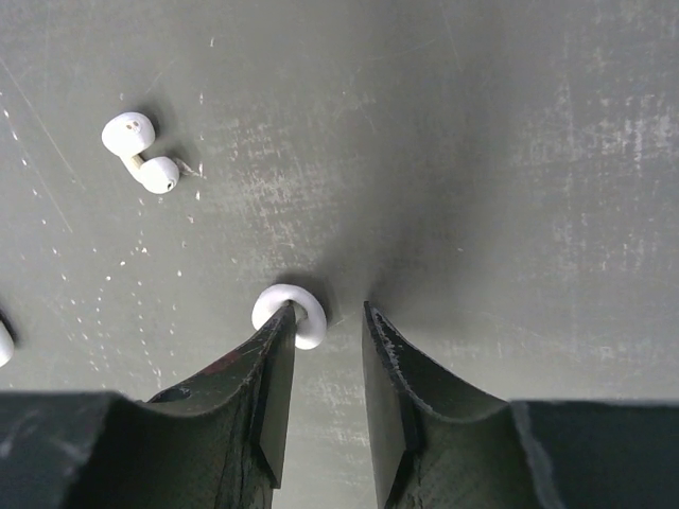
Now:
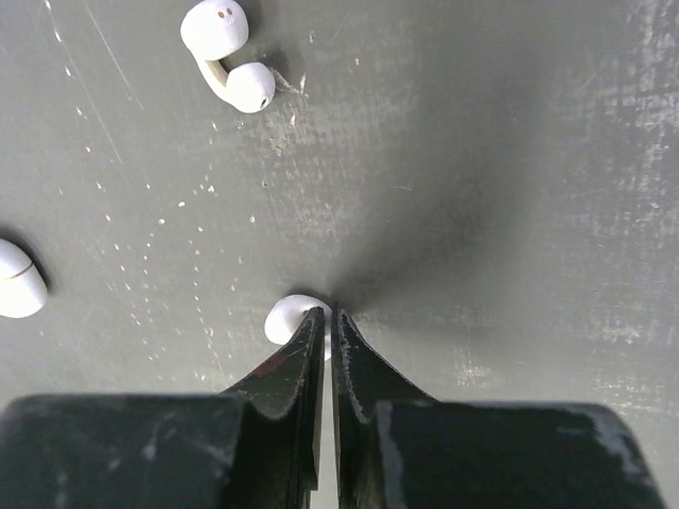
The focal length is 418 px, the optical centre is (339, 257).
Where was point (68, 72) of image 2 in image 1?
[24, 162]
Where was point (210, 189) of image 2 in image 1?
[143, 250]
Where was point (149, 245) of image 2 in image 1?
[99, 299]
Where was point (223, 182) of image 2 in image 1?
[153, 245]
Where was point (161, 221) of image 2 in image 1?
[108, 278]
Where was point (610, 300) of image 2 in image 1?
[452, 323]
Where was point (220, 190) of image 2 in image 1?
[151, 251]
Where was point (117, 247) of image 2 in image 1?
[73, 302]
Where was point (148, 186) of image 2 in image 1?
[94, 249]
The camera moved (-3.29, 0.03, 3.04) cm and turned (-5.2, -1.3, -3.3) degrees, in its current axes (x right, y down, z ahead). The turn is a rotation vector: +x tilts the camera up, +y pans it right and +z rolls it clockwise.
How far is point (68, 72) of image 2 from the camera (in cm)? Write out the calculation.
In image 1: (24, 162)
Lens distortion: small
With the camera's turn undone = (24, 162) rotated by (5.2, 1.3, 3.3) degrees = (38, 105)
Shift in y = 105 - 72 = 33 px
Pixels from centre = 105 - 257 = -152 px
Depth = (focal length * move down - pixels from centre * move ahead) / shift = (418 * 0.03 - (-152) * 3.04) / 33 = (12.54 - (-462.08)) / 33 = 474.62 / 33 = 14.4 cm
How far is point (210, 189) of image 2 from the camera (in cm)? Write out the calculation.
In image 1: (143, 250)
Lens distortion: small
With the camera's turn undone = (143, 250) rotated by (5.2, 1.3, 3.3) degrees = (155, 201)
Shift in x = 155 - 210 = -55 px
Pixels from centre = 155 - 339 = -184 px
Depth = (focal length * move right - pixels from centre * move ahead) / shift = (418 * (-3.29) - (-184) * 3.04) / (-55) = (-1375.22 - (-559.36)) / (-55) = -815.86 / (-55) = 14.8 cm
